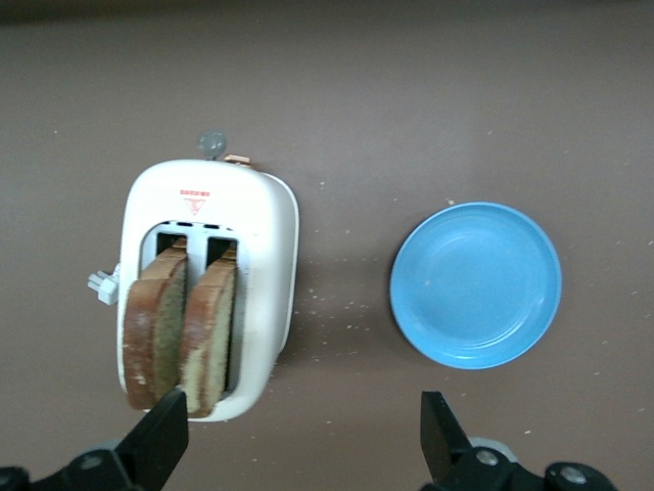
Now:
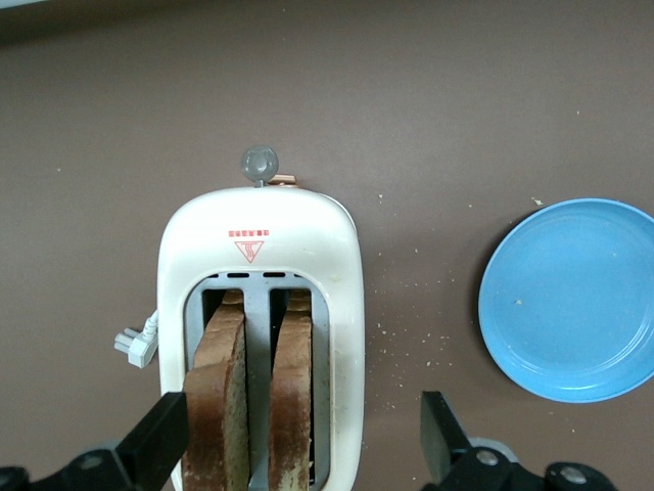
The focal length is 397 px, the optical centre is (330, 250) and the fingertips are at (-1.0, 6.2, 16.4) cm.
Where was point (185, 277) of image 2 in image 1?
[144, 222]
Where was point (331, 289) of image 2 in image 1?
[253, 242]
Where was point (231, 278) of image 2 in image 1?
[179, 226]
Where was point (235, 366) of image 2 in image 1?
[172, 286]
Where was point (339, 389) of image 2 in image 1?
[252, 316]
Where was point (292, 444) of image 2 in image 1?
[198, 333]
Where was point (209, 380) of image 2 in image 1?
[149, 286]
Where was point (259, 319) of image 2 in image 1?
[197, 259]
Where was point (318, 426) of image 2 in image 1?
[234, 346]
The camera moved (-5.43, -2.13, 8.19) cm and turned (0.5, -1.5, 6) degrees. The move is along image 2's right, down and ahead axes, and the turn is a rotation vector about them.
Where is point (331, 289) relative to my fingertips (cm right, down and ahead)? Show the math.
Match in image 1: (253, 242)
Lens distortion: small
Corrected for the turn = (253, 242) rotated by (-0.5, 1.5, -6) degrees = (263, 253)
Shift in x = 263 - 331 = -68 px
Pixels from centre = 263 - 330 = -67 px
Depth = (focal length * move right - pixels from centre * move ahead) / shift = (397 * (-5.43) - (-67) * 8.19) / (-68) = (-2155.71 - (-548.73)) / (-68) = -1606.98 / (-68) = 23.6 cm
Right of the camera = (x - centre x) * depth / focal length = (331 - 330) * 23.6 / 397 = 0.1 cm
Down from the camera = (y - centre y) * depth / focal length = (289 - 250) * 23.6 / 397 = 2.3 cm
Offset = (right, down, depth) - fingertips = (0.1, 2.3, 23.6) - (-1.0, 6.2, 16.4) = (1.1, -3.9, 7.2) cm
Would the fingertips close on that exact spot? no
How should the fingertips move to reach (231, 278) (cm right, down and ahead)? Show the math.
Match in image 1: (179, 226)
Lens distortion: small
Corrected for the turn = (179, 226) rotated by (-0.5, 1.5, -6) degrees = (189, 245)
Shift in x = 189 - 231 = -42 px
Pixels from centre = 189 - 330 = -141 px
Depth = (focal length * move right - pixels from centre * move ahead) / shift = (397 * (-5.43) - (-141) * 8.19) / (-42) = (-2155.71 - (-1154.79)) / (-42) = -1000.92 / (-42) = 23.8 cm
Right of the camera = (x - centre x) * depth / focal length = (231 - 330) * 23.8 / 397 = -5.9 cm
Down from the camera = (y - centre y) * depth / focal length = (278 - 250) * 23.8 / 397 = 1.7 cm
Offset = (right, down, depth) - fingertips = (-5.9, 1.7, 23.8) - (-1.0, 6.2, 16.4) = (-4.9, -4.5, 7.4) cm
Would the fingertips close on that exact spot? no
